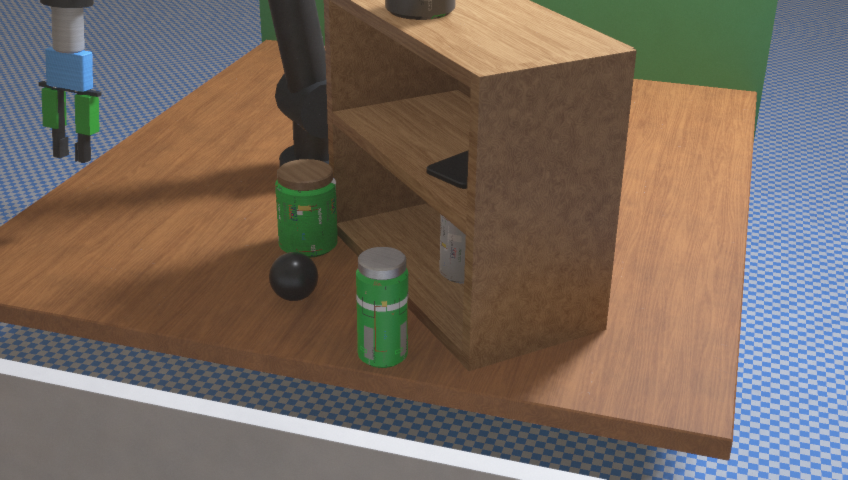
[INFO] real distance the jar at pixel (306, 207) to the spot at (393, 308): 0.29 m
[INFO] the jar at pixel (306, 207) camera range: 1.46 m
[INFO] camera-nearest of the spot at (1, 251) and the spot at (550, 327): the spot at (550, 327)
